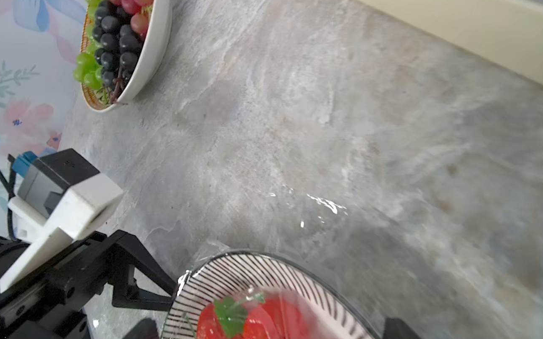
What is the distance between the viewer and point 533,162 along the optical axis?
0.121 m

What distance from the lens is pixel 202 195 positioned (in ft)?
0.857

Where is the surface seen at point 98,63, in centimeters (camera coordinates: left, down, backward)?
(19.7, -11.2, -32.7)

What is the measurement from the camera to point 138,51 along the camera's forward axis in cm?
30.7

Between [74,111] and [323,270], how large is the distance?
0.531m

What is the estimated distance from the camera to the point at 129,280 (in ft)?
0.823

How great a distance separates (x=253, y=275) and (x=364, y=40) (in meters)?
0.152

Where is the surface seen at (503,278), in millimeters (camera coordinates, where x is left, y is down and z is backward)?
(-103, 45, -123)

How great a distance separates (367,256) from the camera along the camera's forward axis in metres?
0.162

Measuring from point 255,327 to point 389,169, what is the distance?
0.368 ft

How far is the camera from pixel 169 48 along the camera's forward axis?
325 mm

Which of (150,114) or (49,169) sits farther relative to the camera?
(150,114)

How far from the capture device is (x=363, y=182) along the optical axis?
167 mm

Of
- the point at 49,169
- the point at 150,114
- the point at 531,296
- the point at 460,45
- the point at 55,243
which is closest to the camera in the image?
the point at 531,296

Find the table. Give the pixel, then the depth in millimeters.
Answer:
(321, 205), 183 millimeters

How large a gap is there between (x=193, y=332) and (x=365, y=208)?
145mm

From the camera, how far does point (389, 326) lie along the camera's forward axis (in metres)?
0.089

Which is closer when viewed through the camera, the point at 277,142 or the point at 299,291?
the point at 299,291
